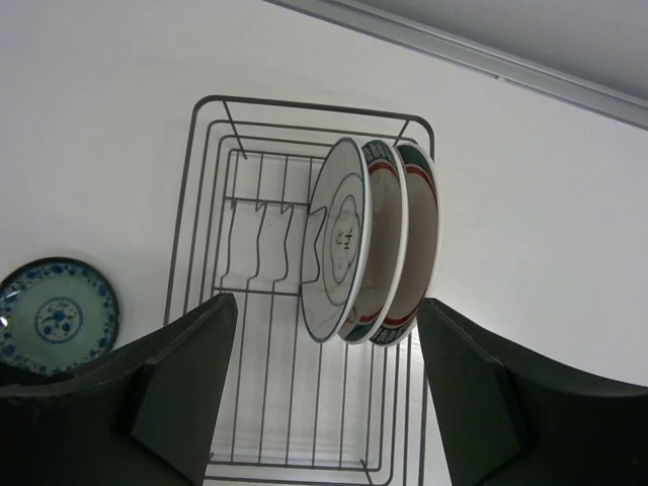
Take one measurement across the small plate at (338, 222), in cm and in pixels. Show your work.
Physical span ≈ 19.0 cm
Edge pixels: (324, 341), (348, 138)
Span in pixels = sqrt((348 - 324)^2 + (341 - 138)^2) = 204 px
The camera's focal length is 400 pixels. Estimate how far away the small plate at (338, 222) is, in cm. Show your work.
Distance from the camera = focal length * physical span / span in pixels = 400 * 19.0 / 204 = 37.3 cm
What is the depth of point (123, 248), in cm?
48.3
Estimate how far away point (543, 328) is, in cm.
50.7
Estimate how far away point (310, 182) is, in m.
0.507
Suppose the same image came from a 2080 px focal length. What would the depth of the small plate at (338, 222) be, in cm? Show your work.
Distance from the camera = focal length * physical span / span in pixels = 2080 * 19.0 / 204 = 193.7 cm
